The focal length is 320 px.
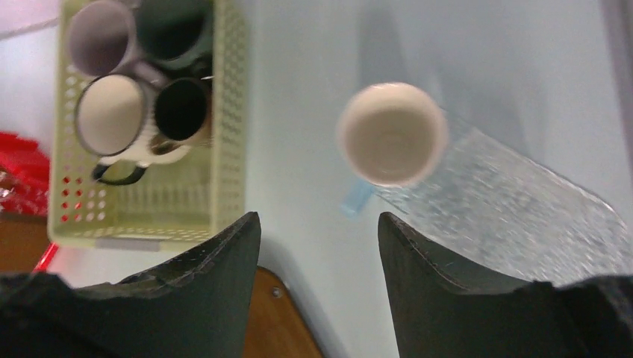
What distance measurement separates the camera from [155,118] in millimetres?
329

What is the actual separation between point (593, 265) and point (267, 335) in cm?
34.1

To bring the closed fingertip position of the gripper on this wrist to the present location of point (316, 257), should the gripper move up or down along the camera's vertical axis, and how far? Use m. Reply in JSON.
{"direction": "down", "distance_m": 0.073}

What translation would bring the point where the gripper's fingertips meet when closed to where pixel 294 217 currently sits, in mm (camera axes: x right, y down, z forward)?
(-29, 27, 233)

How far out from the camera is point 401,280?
0.345 feet

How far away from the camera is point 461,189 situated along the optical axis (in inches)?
13.44

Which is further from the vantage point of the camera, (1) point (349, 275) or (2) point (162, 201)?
(2) point (162, 201)

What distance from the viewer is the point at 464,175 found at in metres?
0.341

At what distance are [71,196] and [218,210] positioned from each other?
0.660 ft

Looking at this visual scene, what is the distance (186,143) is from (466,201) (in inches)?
11.80

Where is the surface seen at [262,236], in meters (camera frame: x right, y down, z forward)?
(-0.069, 0.069, 0.391)

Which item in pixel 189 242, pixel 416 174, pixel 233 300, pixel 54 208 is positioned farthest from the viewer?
pixel 54 208

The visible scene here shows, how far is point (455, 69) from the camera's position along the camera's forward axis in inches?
13.75

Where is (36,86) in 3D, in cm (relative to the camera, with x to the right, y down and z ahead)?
(-43.1, -14.3, 48.5)

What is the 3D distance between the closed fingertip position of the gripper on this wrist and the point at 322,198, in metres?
0.226

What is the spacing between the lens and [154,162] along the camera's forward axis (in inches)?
15.13

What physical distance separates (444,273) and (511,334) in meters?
0.026

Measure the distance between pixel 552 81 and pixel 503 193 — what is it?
12.6 cm

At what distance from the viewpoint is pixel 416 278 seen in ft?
0.293

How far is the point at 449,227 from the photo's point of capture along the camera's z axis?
34.2 cm

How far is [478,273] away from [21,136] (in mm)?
645

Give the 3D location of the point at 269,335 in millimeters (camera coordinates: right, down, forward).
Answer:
(-55, 174, 356)

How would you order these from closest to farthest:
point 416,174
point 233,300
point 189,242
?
point 233,300 < point 416,174 < point 189,242

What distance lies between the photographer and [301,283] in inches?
14.81

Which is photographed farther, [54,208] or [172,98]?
[54,208]

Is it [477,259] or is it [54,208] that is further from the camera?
[54,208]

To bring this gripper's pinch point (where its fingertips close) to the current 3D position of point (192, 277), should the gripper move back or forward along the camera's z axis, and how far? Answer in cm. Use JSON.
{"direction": "back", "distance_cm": 7.5}
